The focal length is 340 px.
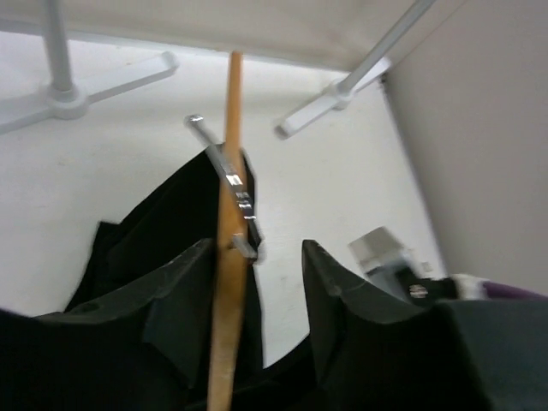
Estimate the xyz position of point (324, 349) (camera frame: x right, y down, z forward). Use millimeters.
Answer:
(14, 40, 97)

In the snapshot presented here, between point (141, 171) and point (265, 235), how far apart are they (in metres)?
0.217

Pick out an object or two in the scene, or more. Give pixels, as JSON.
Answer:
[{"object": "metal hook", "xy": [242, 199]}]

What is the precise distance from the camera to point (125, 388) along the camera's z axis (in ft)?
0.213

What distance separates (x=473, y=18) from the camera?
0.650m

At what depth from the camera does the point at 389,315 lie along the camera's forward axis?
0.216ft

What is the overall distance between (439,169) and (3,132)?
0.791 metres

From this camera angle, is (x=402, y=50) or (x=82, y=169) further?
(x=402, y=50)

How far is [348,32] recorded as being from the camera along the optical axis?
0.674m

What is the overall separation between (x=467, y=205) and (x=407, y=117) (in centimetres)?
25.3

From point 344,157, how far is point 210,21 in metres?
0.353

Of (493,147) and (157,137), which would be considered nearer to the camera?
(157,137)

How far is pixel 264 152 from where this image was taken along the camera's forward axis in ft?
1.981

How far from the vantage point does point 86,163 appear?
470 mm

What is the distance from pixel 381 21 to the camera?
665 millimetres

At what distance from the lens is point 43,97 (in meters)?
0.453

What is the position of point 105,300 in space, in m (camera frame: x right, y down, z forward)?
(-0.042, 0.022, 0.081)

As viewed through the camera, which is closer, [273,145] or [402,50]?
[273,145]
